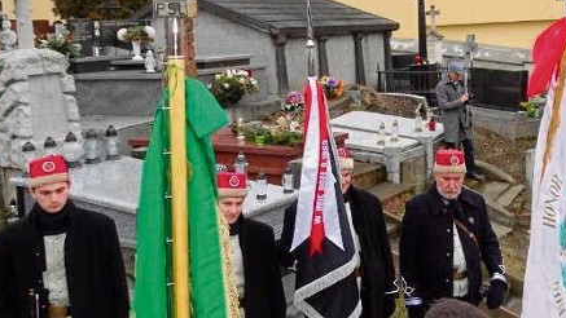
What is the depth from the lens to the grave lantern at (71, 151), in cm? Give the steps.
Edges: (69, 131), (76, 166)
True span across the line of sight ≈ 38.2 cm
Span in pixels = √((76 - 69)² + (166 - 131)²) = 36 px
Focal length ≈ 690 px
Distance = focal length · true span / span in pixels = 690 · 38.2 / 36 = 732.2 cm
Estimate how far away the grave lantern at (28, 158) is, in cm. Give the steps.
Edges: (24, 141), (28, 175)
True span across the line of sight ≈ 34.6 cm
Span in pixels = √((28 - 24)² + (175 - 141)²) = 34 px
Distance = focal length · true span / span in pixels = 690 · 34.6 / 34 = 702.2 cm
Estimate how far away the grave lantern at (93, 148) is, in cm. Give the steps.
Edges: (92, 129), (92, 163)
True span across the line of sight ≈ 37.6 cm
Span in pixels = 163 - 129 = 34 px
Distance = focal length · true span / span in pixels = 690 · 37.6 / 34 = 763.1 cm
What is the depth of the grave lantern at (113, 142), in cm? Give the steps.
Edges: (111, 125), (112, 159)
True span across the line of sight ≈ 38.6 cm
Span in pixels = √((112 - 111)² + (159 - 125)²) = 34 px
Distance = focal length · true span / span in pixels = 690 · 38.6 / 34 = 783.4 cm
